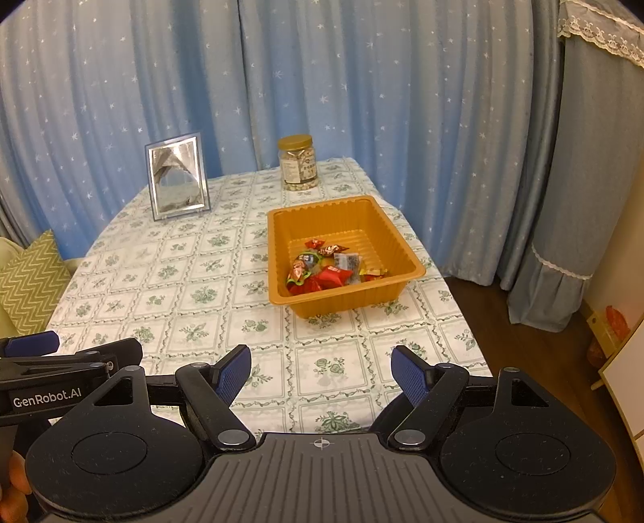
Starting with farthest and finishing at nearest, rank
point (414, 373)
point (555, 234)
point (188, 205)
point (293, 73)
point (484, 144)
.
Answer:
point (484, 144)
point (555, 234)
point (293, 73)
point (188, 205)
point (414, 373)

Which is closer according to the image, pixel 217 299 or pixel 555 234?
pixel 217 299

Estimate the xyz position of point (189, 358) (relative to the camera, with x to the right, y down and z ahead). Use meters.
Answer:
(-0.188, 0.115, 0.394)

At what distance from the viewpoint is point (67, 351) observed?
0.403m

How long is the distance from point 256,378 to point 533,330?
1.441 metres

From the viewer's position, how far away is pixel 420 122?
3.091 feet

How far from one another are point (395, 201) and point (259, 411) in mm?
1065

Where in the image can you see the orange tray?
(282, 258)

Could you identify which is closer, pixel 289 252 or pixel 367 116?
pixel 289 252

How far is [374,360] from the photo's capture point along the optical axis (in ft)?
1.211

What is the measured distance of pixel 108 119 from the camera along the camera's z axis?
78.0 centimetres

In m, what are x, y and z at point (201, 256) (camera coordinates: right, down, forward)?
(-0.245, -0.045, 0.590)

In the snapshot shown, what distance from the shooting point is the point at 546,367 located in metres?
1.064

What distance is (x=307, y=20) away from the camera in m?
0.693

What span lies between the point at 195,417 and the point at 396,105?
3.744 feet

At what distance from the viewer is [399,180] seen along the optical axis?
3.738 feet

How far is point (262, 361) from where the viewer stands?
38.4 centimetres

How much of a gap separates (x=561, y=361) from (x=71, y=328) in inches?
70.96
